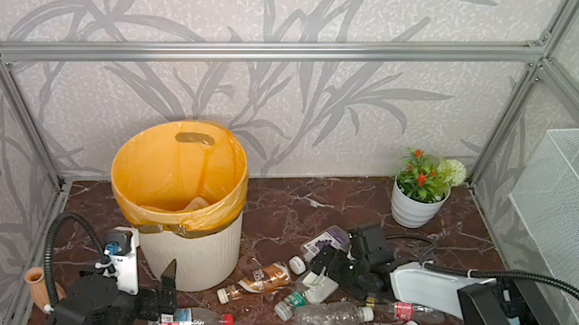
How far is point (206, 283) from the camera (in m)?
0.981
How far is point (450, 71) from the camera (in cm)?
103.1
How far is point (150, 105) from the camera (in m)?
1.095
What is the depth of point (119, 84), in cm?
104.5
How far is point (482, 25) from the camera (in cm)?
94.4
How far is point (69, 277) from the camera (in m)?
1.036
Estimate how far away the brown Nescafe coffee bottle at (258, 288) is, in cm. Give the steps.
Physical size: about 15.3 cm
Opposite edges: (226, 303), (289, 272)
Size in pixels = sqrt((289 - 226)^2 + (303 - 272)^2) = 70 px
Focal length: about 440 px
Distance = focal length * physical size / size in pixels = 440 * 15.3 / 70 = 96.2 cm
